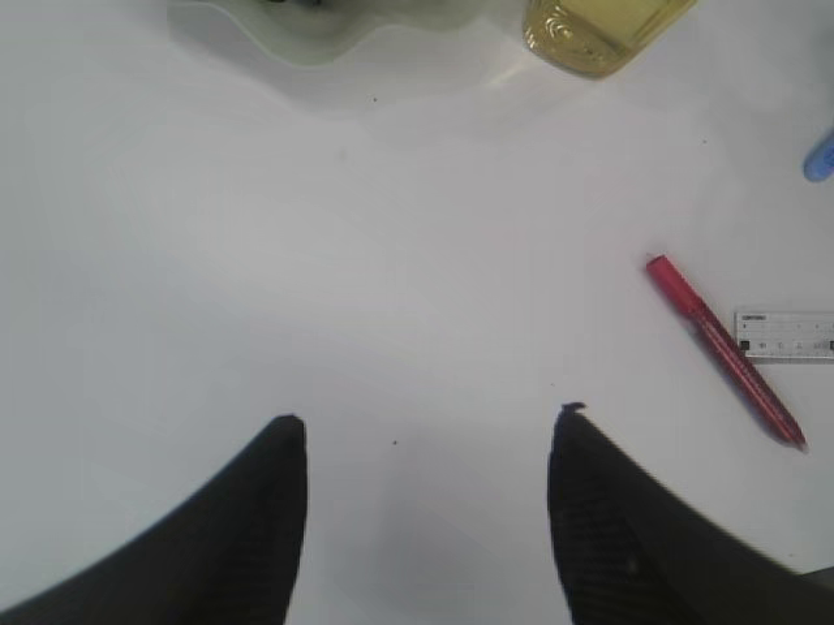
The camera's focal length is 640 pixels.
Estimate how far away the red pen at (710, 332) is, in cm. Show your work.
Real size ≈ 13.2 cm
Edges: (653, 259), (802, 449)
Apparent size = sqrt((802 - 653)^2 + (449 - 259)^2) = 241 px
Distance = focal length * real size / apparent size = 640 * 13.2 / 241 = 35.1 cm
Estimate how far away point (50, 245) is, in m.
0.314
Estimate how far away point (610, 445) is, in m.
0.105
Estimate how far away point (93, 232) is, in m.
0.317
